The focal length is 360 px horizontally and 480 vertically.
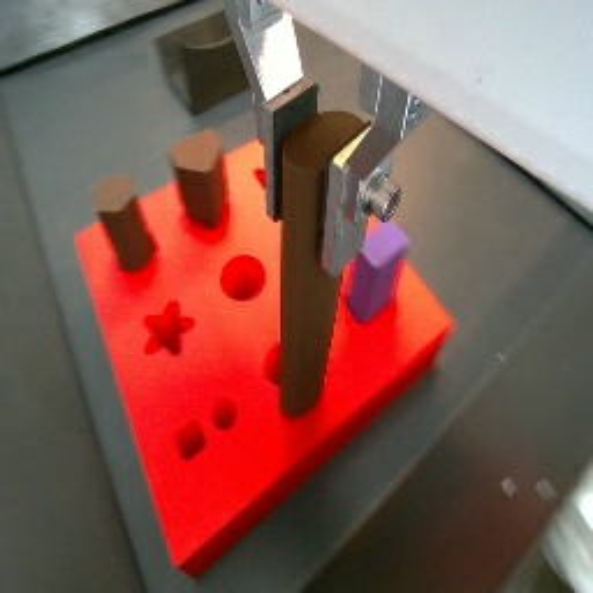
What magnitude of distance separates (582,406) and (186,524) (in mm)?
318

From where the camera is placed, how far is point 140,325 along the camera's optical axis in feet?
0.906

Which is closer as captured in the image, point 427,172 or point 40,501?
point 40,501

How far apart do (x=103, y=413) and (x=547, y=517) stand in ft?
1.137

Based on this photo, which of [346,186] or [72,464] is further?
[72,464]

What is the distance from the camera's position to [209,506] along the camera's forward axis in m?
0.220

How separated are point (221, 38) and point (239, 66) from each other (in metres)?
0.088

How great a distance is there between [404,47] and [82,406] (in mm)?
309

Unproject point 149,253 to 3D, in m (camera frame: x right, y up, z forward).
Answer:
(-0.117, 0.029, 0.301)

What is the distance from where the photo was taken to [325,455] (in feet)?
0.869

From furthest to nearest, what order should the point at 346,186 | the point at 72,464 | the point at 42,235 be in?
the point at 42,235 > the point at 72,464 > the point at 346,186

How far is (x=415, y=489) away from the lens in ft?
0.883

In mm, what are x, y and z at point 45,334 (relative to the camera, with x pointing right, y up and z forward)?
(-211, -23, 310)

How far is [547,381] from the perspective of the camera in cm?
30.8

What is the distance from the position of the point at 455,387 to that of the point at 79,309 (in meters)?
0.346

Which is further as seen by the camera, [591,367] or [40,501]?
[591,367]

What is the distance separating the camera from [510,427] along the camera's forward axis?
0.952ft

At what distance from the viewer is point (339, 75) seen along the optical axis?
519 millimetres

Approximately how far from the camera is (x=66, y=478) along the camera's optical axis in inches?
9.82

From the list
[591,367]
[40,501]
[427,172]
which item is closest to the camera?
[40,501]

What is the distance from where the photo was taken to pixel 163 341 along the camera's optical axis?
29.3cm

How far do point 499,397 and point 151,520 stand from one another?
11.19 inches

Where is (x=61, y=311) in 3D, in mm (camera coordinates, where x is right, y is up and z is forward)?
(-217, -9, 342)
